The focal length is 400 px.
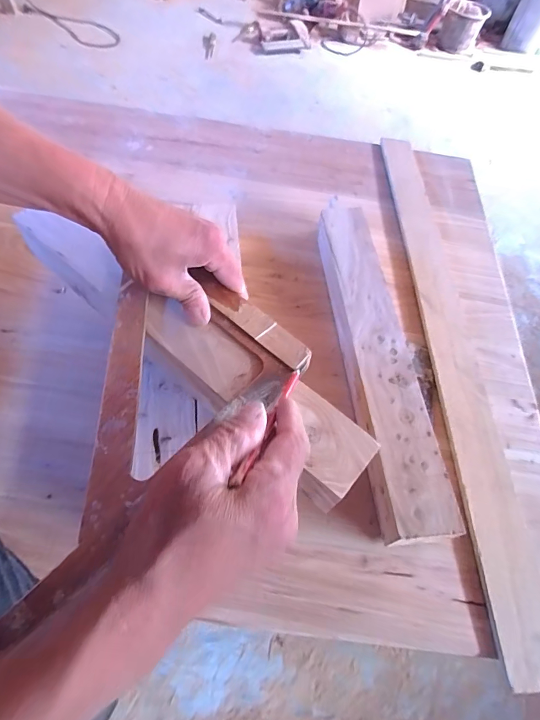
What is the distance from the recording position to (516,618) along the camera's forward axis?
366 mm

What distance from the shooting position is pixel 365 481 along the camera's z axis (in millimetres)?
425

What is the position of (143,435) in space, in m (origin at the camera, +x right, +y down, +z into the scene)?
(-0.119, 0.071, 0.376)

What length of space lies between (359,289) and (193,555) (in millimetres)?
381

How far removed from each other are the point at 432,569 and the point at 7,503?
0.419 metres

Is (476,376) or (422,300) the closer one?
(476,376)

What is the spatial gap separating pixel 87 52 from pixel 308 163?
195.8cm

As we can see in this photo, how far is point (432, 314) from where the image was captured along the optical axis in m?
0.549

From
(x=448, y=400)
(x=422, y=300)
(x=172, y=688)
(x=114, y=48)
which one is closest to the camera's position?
(x=448, y=400)

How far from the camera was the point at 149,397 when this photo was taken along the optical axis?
15.56 inches

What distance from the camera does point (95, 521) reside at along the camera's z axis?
0.269 m

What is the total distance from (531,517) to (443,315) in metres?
0.267

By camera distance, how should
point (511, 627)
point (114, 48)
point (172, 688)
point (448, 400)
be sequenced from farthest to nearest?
point (114, 48), point (172, 688), point (448, 400), point (511, 627)

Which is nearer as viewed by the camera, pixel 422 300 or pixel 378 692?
pixel 422 300

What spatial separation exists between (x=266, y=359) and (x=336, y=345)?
18.7 cm

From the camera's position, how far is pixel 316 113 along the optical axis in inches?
76.88

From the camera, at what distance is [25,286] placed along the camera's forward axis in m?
0.520

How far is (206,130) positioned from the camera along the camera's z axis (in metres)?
0.740

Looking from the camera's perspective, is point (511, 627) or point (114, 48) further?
point (114, 48)

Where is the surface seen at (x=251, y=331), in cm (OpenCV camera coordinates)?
(-1.7, -2.6, 36.3)

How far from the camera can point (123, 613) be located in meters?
0.184

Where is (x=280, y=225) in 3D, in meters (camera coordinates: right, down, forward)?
(0.017, -0.213, 0.630)

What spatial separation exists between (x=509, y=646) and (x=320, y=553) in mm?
180
